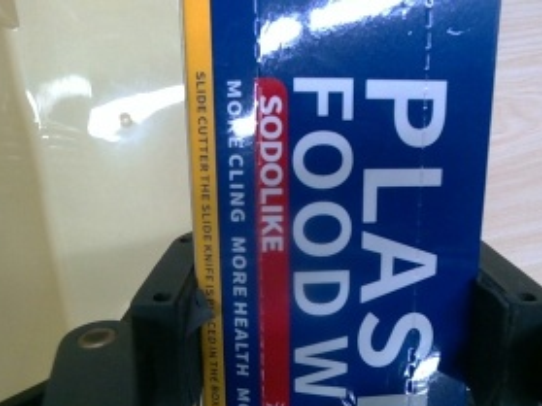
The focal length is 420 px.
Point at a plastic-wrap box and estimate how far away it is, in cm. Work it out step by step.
Pixel: (340, 86)
Opposite edges: (195, 233), (478, 233)
Span in pixels = 478 - 195 = 283 px
Actual span ≈ 5.4 cm
Depth = focal length · actual span / span in pixels = 420 · 5.4 / 283 = 8.0 cm
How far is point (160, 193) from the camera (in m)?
0.321
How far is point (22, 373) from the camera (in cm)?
25.6
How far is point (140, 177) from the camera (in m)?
0.318
